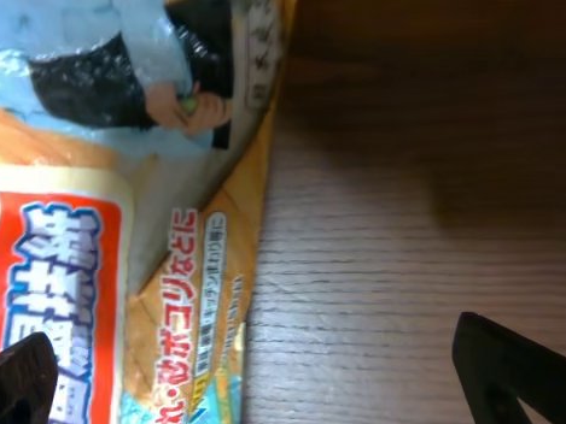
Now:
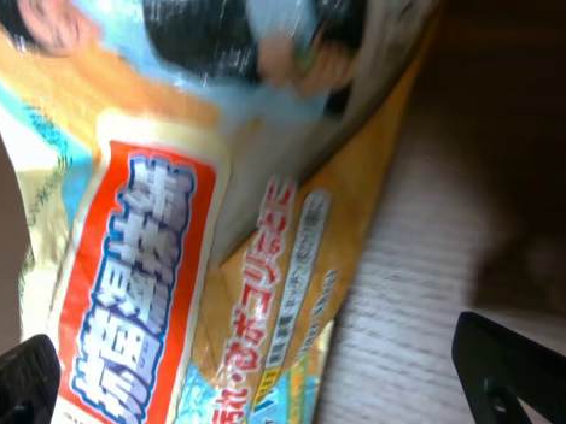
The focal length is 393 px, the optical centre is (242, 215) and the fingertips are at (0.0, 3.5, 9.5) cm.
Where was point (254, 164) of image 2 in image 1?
[156, 196]
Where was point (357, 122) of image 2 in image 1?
[240, 149]
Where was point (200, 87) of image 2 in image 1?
[93, 132]
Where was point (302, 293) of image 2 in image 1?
[217, 301]
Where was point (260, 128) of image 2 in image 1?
[157, 164]
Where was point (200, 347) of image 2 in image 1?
[130, 374]
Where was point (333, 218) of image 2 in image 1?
[232, 232]
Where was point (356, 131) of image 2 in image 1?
[240, 158]
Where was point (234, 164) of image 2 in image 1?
[137, 198]
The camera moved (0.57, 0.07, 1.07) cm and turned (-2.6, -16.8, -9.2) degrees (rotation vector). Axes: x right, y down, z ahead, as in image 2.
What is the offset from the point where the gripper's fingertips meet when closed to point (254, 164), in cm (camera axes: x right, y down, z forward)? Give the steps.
Same point in image 1: (156, 196)
Lens distortion: small
With the camera's turn undone = (156, 196) rotated by (2.6, 16.8, 9.2) degrees = (278, 174)
Parallax in x = 278 - 254 = 24 px
Pixels from centre = 278 - 242 = 36 px
Depth = (focal length * move right - pixels from centre * move ahead) / parallax = (393 * 0.57 - 36 * 1.07) / 24 = (224.01 - 38.52) / 24 = 185.49 / 24 = 7.7 cm
Right of the camera = (x - centre x) * depth / focal length = (254 - 242) * 7.7 / 393 = 0.2 cm
Down from the camera = (y - centre y) * depth / focal length = (164 - 215) * 7.7 / 393 = -1.0 cm
Offset = (right, down, depth) - fingertips = (0.2, -1.0, 7.7) - (0.0, 3.5, 9.5) = (0.2, -4.5, -1.8) cm
Between the fingers? no
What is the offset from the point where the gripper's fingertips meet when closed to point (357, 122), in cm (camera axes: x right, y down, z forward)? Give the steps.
Same point in image 1: (240, 149)
Lens distortion: small, but there's too little parallax to triangulate reliably
Depth ~ 8.3 cm
Right of the camera = (x - centre x) * depth / focal length = (357 - 242) * 8.3 / 393 = 2.4 cm
Down from the camera = (y - centre y) * depth / focal length = (122 - 215) * 8.3 / 393 = -2.0 cm
Offset = (right, down, depth) - fingertips = (2.4, -2.0, 8.3) - (0.0, 3.5, 9.5) = (2.4, -5.5, -1.2) cm
Between the fingers? no
